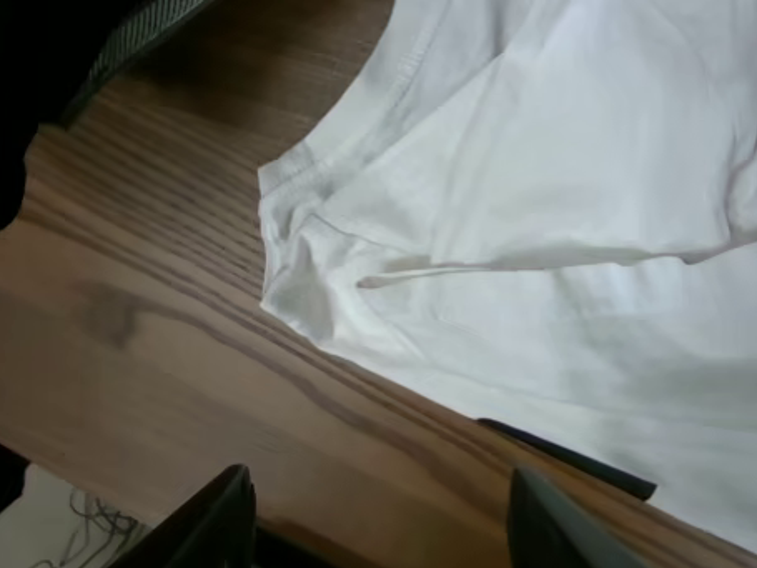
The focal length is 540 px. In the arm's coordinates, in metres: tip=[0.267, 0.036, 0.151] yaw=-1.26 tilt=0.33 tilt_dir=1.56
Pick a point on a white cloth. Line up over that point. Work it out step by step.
White cloth: pixel (589, 207)
Spot straight below the gripper: (497, 259)
Error right in the image ~ 0.036 m
Error up in the image ~ 0.026 m
Image right, in the arm's axes = (cos(yaw), sin(yaw)) = (cos(-1.26), sin(-1.26)) = (0.306, -0.952)
Image up, in the arm's axes = (-sin(yaw), cos(yaw)) = (0.952, 0.306)
Move = error right * image right + error up * image up = 0.036 * (0.306, -0.952) + 0.026 * (0.952, 0.306) = (0.036, -0.026) m
Goal = tip + move = (0.267, 0.036) + (0.036, -0.026) = (0.303, 0.010) m
Distance to move = sqrt(0.036**2 + (-0.026)**2) = 0.044 m
Lined up to begin with (within 0.02 m)? 0.044 >= 0.02, so no
